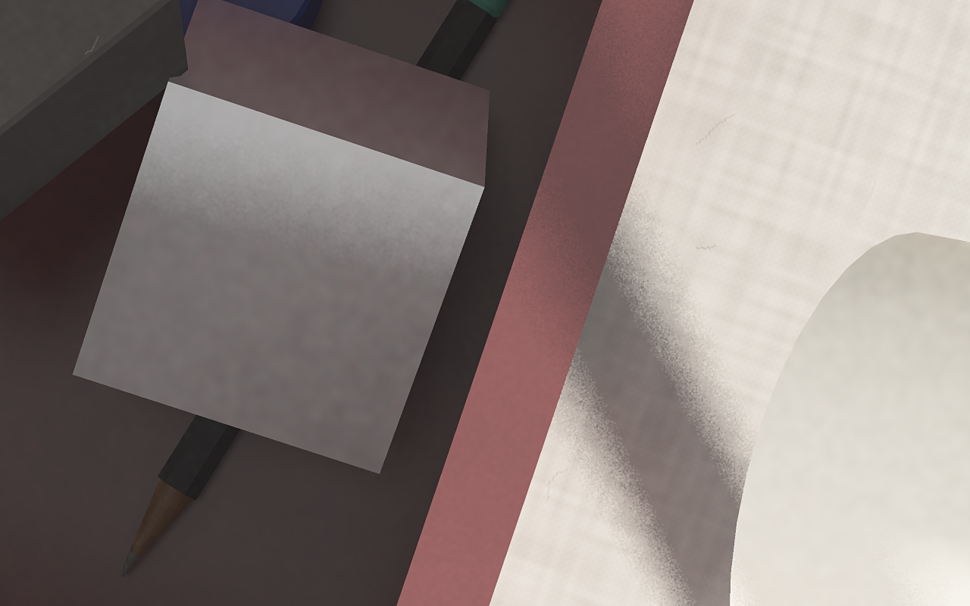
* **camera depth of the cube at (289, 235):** 529 mm.
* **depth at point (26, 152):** 503 mm.
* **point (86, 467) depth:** 592 mm.
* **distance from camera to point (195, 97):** 521 mm.
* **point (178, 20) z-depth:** 510 mm.
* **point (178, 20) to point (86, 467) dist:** 112 mm.
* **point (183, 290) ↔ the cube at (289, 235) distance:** 20 mm.
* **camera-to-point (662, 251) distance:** 597 mm.
